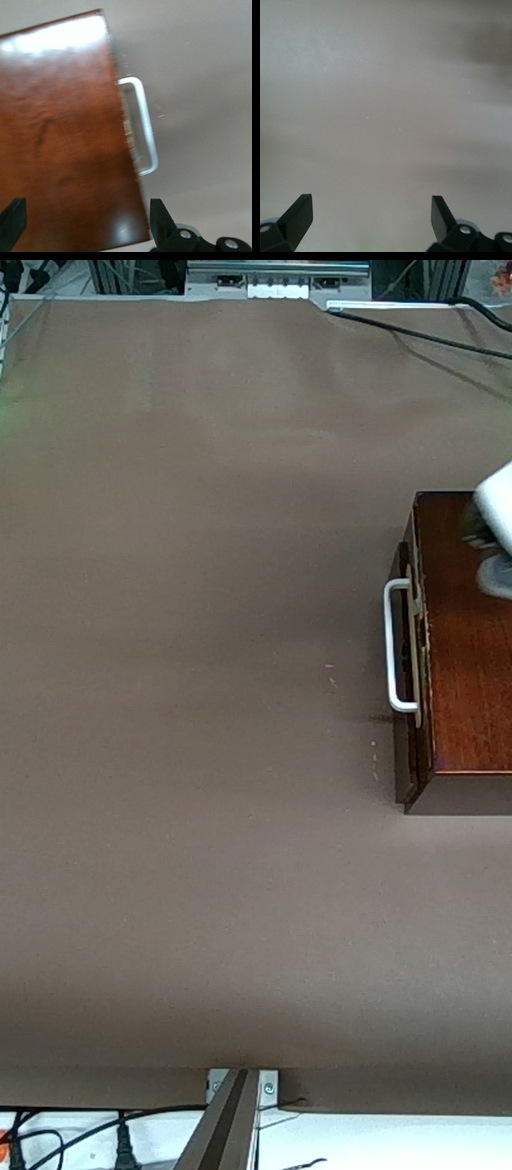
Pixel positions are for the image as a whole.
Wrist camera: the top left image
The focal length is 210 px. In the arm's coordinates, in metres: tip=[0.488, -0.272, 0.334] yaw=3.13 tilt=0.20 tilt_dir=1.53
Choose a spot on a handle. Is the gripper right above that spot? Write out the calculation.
Handle: pixel (144, 127)
Spot straight below the gripper: (94, 142)
Offset right in the picture: about 0.109 m
Offset up in the picture: about -0.046 m, ignoring height (the point only appears above the landing spot because of the viewpoint)
Picture right, in the arm's axes = (cos(yaw), sin(yaw)) = (cos(3.13), sin(3.13)) = (-1.000, 0.012)
Picture up, in the arm's axes = (-sin(yaw), cos(yaw)) = (-0.012, -1.000)
Move = offset right * picture right + offset up * picture up = 0.109 * (-1.000, 0.012) + (-0.046) * (-0.012, -1.000) = (-0.108, 0.047) m
Goal = tip + move = (0.488, -0.272) + (-0.108, 0.047) = (0.380, -0.225) m
Length of the move = sqrt((-0.108)^2 + 0.047^2) = 0.118 m
Lined up (within 0.02 m)? 0.118 >= 0.02, so no
